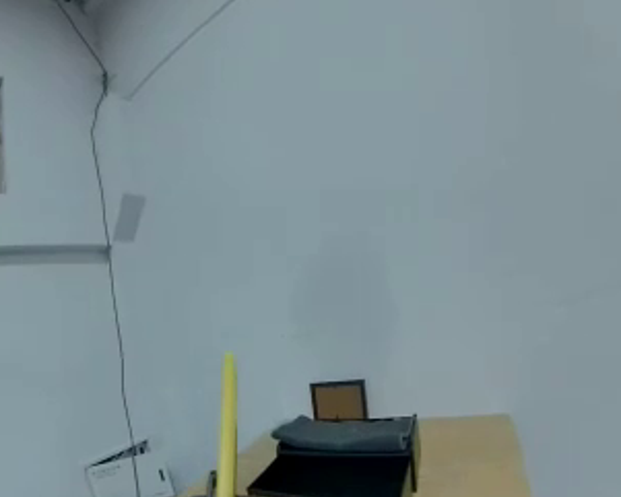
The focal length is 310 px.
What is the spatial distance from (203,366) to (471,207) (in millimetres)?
890

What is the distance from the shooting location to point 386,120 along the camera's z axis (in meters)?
0.788

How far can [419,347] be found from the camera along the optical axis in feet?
2.333

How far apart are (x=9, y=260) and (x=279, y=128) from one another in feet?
3.079

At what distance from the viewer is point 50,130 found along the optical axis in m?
0.981

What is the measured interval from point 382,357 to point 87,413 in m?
0.966

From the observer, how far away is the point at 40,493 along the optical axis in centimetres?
50.6

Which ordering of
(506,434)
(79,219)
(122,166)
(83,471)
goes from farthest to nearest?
(122,166) > (79,219) > (83,471) > (506,434)

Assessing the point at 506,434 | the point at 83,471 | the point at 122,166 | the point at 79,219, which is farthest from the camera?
the point at 122,166

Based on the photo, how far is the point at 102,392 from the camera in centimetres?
84.0

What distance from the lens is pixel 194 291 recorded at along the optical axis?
3.240ft

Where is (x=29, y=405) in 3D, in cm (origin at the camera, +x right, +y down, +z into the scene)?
(-84.8, 43.2, 61.2)

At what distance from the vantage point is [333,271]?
2.663ft

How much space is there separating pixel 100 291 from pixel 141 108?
774 mm

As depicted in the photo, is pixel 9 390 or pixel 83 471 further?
pixel 83 471

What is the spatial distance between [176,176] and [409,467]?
1.081 m

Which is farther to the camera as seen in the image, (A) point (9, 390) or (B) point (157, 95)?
(B) point (157, 95)

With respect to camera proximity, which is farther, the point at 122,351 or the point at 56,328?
the point at 122,351

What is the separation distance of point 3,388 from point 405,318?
115.2 cm

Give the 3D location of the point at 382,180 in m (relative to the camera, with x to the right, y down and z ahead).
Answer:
(0.170, -0.162, 0.784)

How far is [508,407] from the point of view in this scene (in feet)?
2.011

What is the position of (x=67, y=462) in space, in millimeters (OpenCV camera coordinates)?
(-766, 656, 627)

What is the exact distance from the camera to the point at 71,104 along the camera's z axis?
1.104 m
